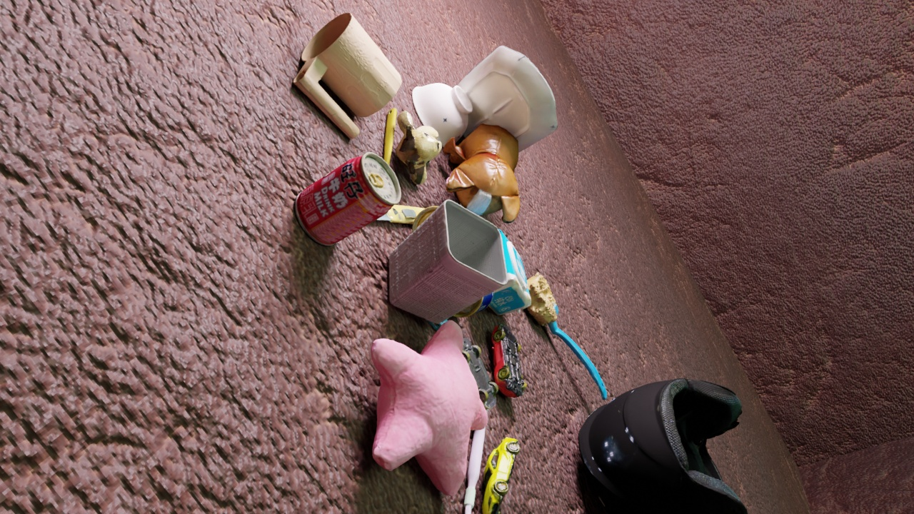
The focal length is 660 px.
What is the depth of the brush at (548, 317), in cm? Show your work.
Edges: (532, 275), (602, 398)
Physical span across the line of sight ≈ 23.9 cm
Apparent span = √((602 - 532)² + (398 - 275)²) = 142 px
Depth = focal length · physical span / apparent span = 660 · 23.9 / 142 = 111.1 cm
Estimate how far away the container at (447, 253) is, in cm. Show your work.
Edges: (399, 309), (489, 221)
Physical span across the line of sight ≈ 14.5 cm
Apparent span = √((489 - 399)² + (309 - 221)²) = 126 px
Depth = focal length · physical span / apparent span = 660 · 14.5 / 126 = 76.0 cm
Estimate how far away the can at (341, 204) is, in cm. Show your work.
Edges: (301, 226), (392, 169)
Physical span across the line of sight ≈ 11.2 cm
Apparent span = √((392 - 301)² + (226 - 169)²) = 107 px
Depth = focal length · physical span / apparent span = 660 · 11.2 / 107 = 69.1 cm
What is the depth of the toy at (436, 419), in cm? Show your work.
Edges: (447, 320), (450, 496)
Physical span across the line of sight ≈ 17.6 cm
Apparent span = √((450 - 447)² + (496 - 320)²) = 176 px
Depth = focal length · physical span / apparent span = 660 · 17.6 / 176 = 66.0 cm
